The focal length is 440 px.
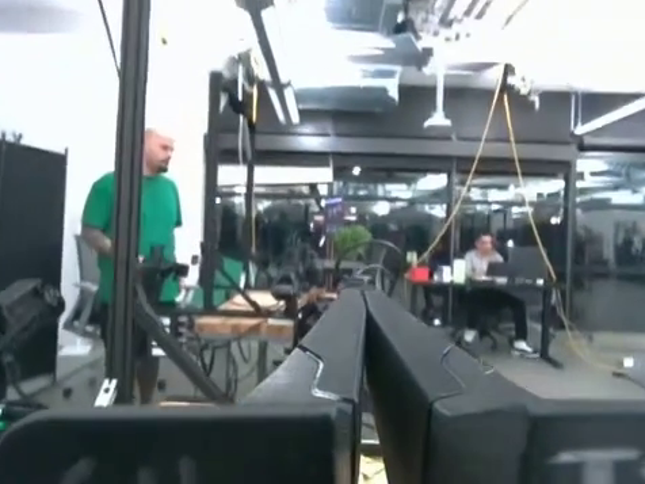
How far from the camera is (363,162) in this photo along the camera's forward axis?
4.556 meters

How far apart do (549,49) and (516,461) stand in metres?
4.532

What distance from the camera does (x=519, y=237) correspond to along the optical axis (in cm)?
452.9

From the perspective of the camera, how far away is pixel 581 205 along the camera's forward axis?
4497mm

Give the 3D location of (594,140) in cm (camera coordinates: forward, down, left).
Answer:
(446.0, -104.7, -279.9)

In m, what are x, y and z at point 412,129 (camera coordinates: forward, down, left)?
(4.494, -1.153, -0.924)

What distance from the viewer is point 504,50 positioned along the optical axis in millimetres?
3809

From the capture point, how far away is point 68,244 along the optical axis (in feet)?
11.323

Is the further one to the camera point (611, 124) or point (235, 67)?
point (611, 124)

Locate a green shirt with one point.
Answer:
(160,214)

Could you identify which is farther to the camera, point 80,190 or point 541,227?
point 541,227

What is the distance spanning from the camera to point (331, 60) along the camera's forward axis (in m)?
3.619

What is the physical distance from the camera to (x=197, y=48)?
3.694 meters

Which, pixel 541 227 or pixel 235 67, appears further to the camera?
pixel 541 227

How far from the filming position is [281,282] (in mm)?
1669

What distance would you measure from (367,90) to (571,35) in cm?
171.1

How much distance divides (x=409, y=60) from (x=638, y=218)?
9.626 feet

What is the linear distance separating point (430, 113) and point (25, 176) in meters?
3.595
